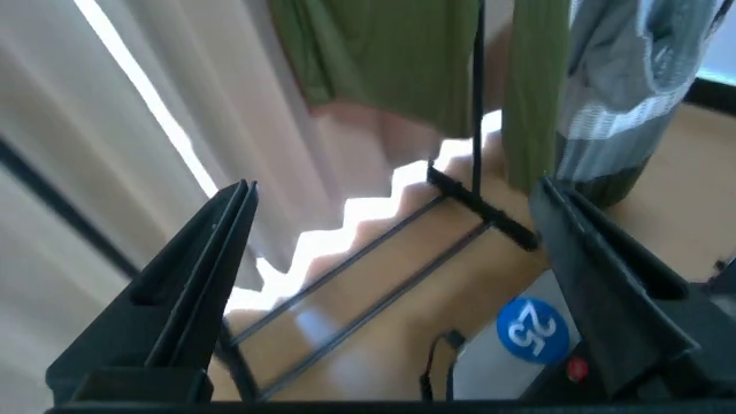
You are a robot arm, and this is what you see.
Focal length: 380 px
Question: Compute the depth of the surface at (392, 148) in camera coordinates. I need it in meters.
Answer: 1.001 meters

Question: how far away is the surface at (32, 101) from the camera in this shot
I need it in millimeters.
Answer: 554 millimeters

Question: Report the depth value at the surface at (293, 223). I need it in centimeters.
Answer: 97.4 centimeters

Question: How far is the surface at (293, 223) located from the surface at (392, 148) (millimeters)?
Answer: 328 millimeters

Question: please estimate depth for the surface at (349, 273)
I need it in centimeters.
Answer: 96.4 centimeters

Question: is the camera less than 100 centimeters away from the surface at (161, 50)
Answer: yes

